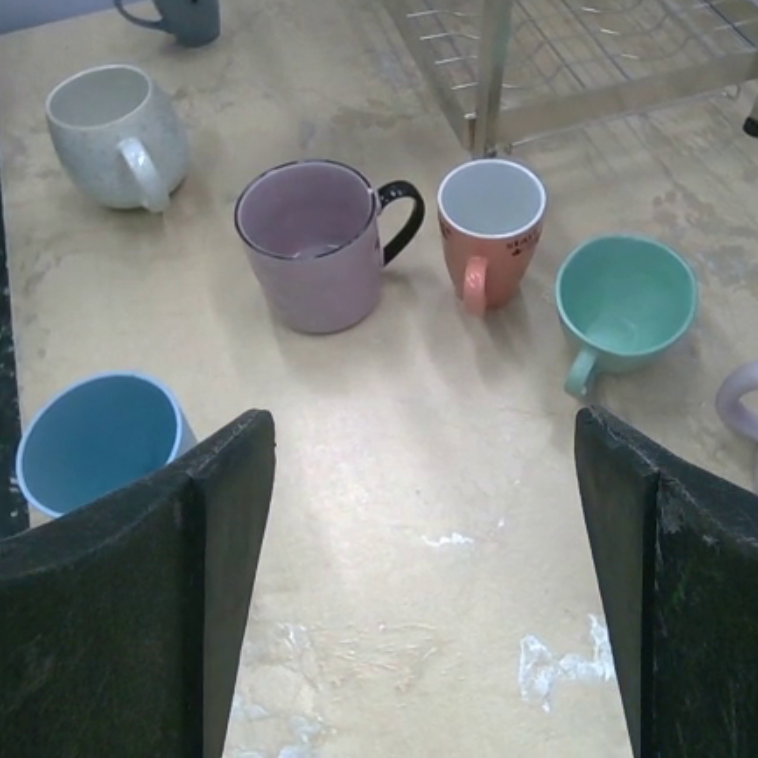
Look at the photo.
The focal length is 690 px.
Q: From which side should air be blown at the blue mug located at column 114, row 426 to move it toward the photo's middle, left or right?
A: left
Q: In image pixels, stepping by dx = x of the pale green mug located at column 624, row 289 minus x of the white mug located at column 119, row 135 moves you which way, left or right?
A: right
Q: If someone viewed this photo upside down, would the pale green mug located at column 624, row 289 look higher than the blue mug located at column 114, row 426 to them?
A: no
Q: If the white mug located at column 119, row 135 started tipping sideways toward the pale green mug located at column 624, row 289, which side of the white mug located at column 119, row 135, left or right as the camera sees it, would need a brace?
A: right
